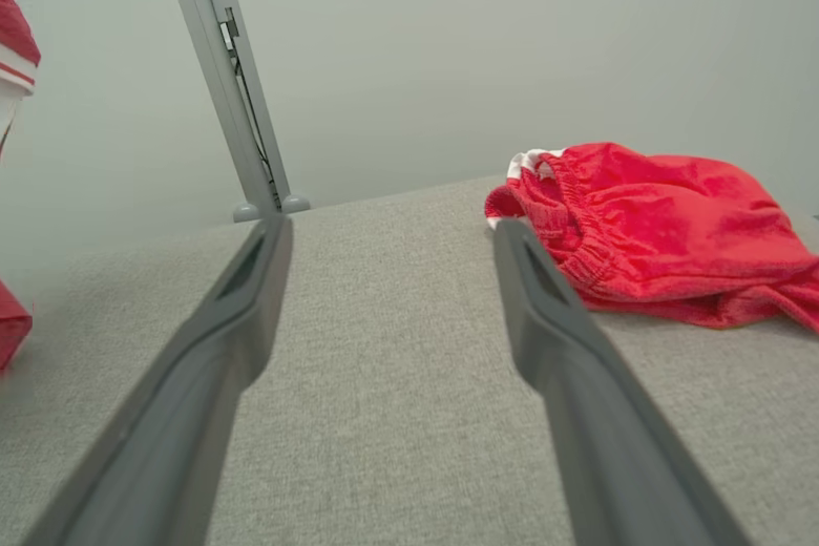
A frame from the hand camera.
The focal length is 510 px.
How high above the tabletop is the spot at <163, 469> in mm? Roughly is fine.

139

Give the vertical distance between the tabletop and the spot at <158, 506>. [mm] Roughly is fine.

138

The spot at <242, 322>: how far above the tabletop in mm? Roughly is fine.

140

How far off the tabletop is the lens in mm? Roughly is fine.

190

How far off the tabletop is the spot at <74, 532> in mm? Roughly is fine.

140

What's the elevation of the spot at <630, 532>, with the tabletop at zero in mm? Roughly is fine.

130

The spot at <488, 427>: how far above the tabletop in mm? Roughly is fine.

0

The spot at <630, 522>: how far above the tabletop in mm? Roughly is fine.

130

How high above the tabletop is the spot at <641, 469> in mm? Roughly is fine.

131

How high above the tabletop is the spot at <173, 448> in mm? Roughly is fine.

139

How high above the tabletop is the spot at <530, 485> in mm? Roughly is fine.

0

